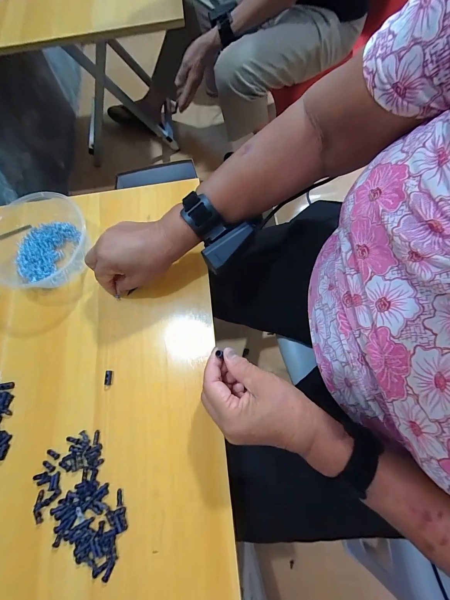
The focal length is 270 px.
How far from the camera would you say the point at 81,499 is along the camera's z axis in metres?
0.31

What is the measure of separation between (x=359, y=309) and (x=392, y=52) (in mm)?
197

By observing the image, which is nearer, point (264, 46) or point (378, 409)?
point (378, 409)

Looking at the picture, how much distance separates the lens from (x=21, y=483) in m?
0.32

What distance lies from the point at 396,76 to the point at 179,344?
1.108 ft

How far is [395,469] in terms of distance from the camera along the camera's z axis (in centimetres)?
22.7

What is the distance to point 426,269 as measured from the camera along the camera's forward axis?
7.38 inches

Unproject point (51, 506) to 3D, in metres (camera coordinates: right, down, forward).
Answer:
(-0.203, 0.241, 0.310)

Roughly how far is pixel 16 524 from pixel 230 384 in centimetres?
29.9

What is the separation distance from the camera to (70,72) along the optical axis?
1125 mm

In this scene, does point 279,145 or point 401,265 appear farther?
point 279,145

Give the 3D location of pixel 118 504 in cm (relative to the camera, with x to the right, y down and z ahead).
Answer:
(-12.3, 23.5, 30.6)

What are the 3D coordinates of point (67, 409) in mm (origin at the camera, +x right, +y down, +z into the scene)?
(-202, 141, 342)

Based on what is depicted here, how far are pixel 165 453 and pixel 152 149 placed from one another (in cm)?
116.4

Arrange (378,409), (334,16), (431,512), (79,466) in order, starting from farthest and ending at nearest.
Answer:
(334,16), (79,466), (378,409), (431,512)

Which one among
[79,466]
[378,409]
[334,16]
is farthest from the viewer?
[334,16]

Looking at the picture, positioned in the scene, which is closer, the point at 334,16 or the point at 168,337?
the point at 168,337

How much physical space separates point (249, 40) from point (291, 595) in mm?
1361

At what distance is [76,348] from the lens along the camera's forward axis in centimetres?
36.3

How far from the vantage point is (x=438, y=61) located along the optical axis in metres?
0.18

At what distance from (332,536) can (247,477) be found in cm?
12.4

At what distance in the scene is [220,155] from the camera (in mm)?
1053

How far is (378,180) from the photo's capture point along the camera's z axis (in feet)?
0.73
